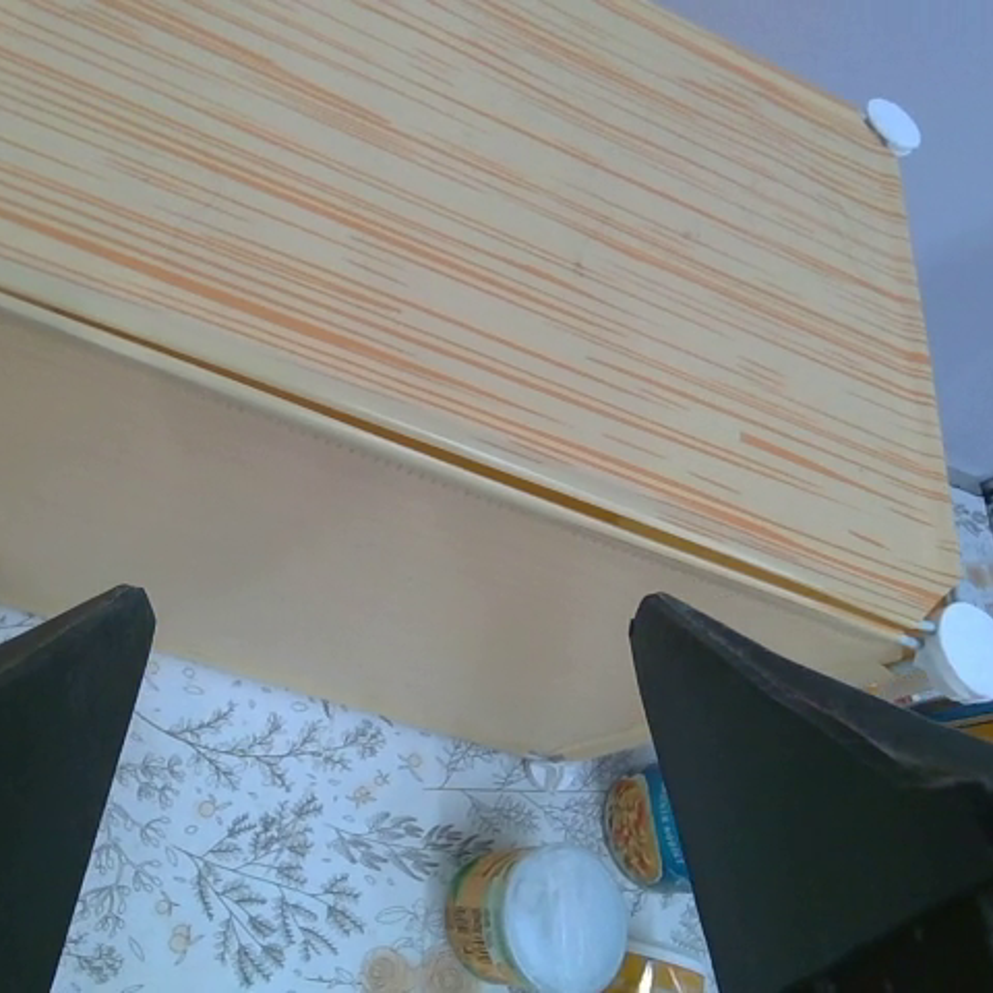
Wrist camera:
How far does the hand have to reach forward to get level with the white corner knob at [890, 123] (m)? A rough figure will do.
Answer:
Close to 0.35m.
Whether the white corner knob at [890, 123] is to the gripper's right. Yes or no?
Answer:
yes
